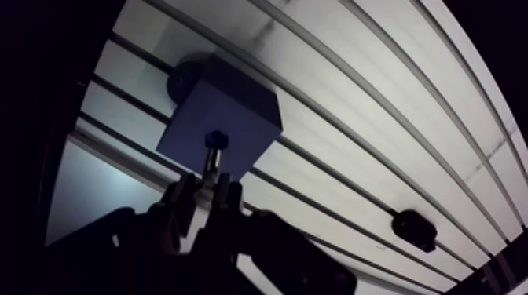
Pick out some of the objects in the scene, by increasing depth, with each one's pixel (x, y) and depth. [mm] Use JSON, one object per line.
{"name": "blue box", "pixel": [224, 99], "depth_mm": 214}
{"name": "black plastic part", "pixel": [217, 140], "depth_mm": 235}
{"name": "black plastic part", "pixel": [181, 80], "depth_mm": 267}
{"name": "black plastic part", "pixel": [409, 226], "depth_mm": 385}

